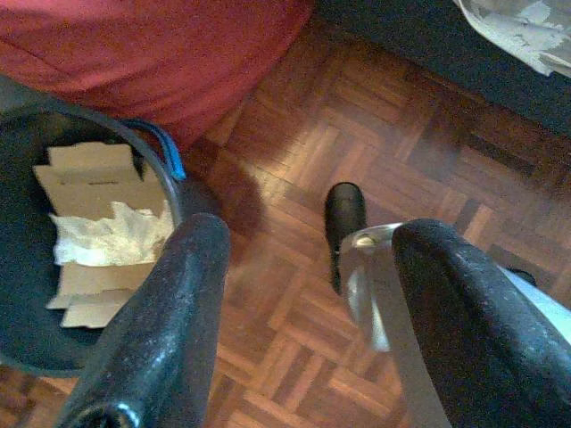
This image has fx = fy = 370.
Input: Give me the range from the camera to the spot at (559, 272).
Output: 61.4 centimeters
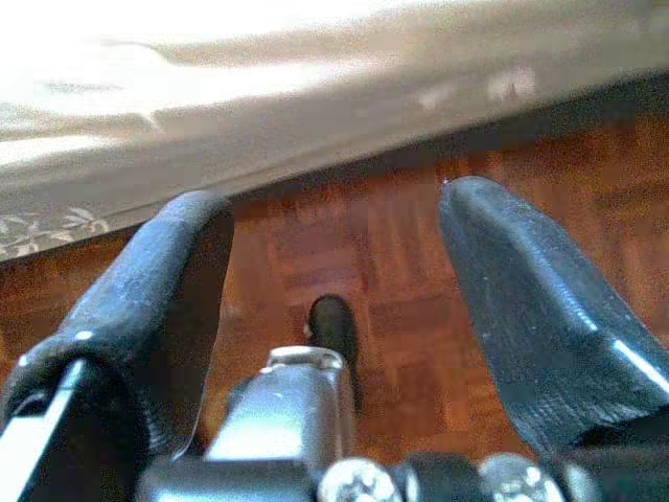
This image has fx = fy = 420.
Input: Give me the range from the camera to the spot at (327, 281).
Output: 68.6 centimeters
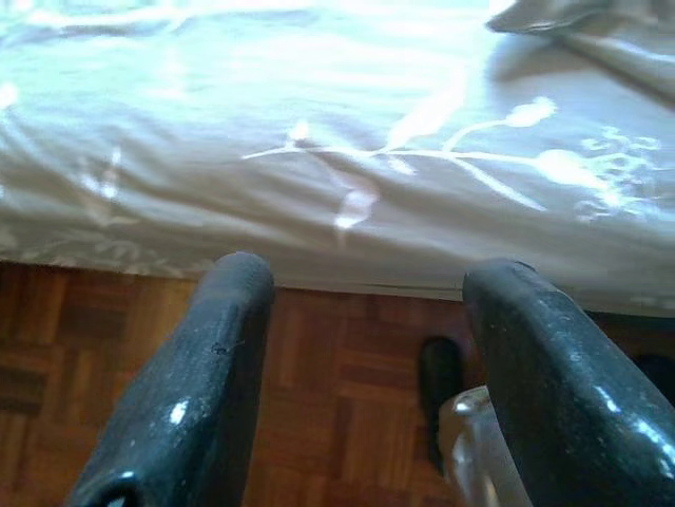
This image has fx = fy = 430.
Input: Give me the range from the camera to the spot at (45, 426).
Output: 81.6 centimeters
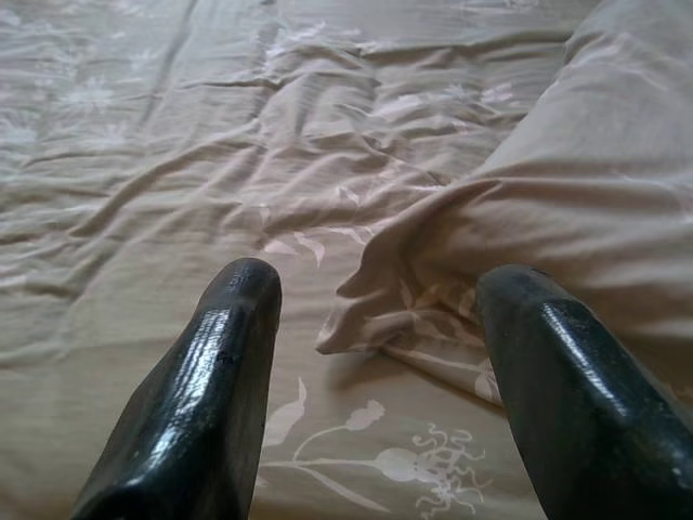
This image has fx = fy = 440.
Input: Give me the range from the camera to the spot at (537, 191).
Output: 30.0 centimeters
